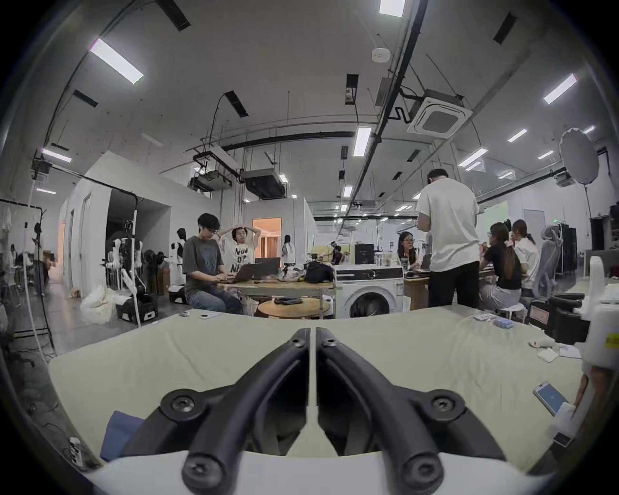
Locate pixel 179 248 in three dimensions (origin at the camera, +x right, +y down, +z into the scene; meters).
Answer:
(-2.699, 0.016, 3.190)

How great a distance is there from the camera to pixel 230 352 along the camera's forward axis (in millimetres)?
613

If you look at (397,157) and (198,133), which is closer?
(198,133)

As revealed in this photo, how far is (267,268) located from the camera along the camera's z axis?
1760 mm

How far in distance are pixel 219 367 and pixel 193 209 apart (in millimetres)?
5709

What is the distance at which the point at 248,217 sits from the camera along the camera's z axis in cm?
655.1

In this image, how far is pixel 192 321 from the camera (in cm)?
88.1

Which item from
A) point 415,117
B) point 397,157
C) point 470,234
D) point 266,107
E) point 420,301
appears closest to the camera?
point 470,234

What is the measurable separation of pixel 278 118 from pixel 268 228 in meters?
3.861

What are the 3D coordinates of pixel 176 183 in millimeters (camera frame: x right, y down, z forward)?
(-3777, -1828, 4127)

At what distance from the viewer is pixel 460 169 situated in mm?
5069

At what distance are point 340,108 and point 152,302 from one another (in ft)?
21.064

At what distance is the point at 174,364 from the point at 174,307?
3266mm

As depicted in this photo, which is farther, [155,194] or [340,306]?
[155,194]

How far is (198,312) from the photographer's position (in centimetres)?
109.0

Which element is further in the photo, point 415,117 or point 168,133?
point 168,133

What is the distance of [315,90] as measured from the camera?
12.175 feet

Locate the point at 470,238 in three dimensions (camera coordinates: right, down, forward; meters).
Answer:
(1.149, -0.071, 0.989)

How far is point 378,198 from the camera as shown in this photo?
876.5 cm

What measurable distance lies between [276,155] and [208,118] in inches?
124.87

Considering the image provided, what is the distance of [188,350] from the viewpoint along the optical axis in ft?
1.830

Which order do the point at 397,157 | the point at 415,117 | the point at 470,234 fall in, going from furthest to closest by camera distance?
1. the point at 397,157
2. the point at 415,117
3. the point at 470,234

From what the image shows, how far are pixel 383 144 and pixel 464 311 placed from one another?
7.134 m
